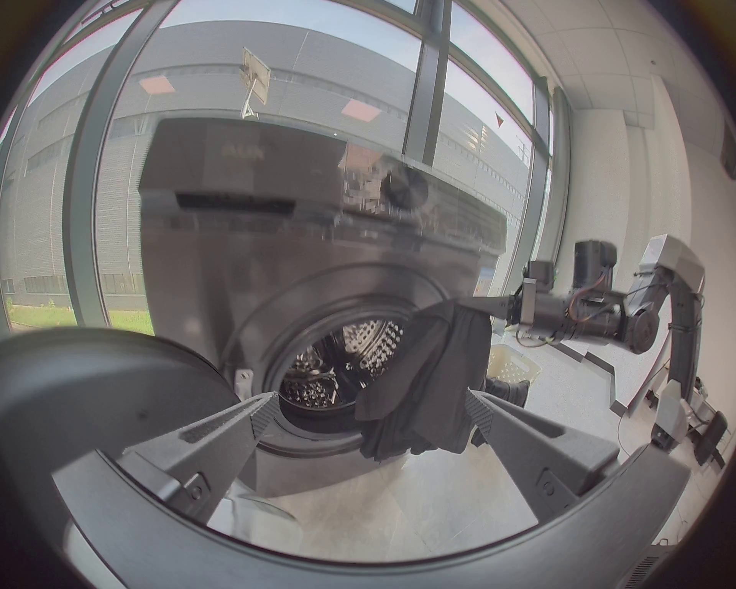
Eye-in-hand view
Q1. Find the real distance, not the image one, between the surface at (x=265, y=368) and the surface at (x=494, y=189).
A1. 166.3 centimetres

Q2. How big is the depth gap between the surface at (x=494, y=189) and the surface at (x=384, y=189)?
A2. 97.3 centimetres

Q3. hey which is further back, the surface at (x=487, y=319) or the surface at (x=407, y=296)
A3. the surface at (x=407, y=296)

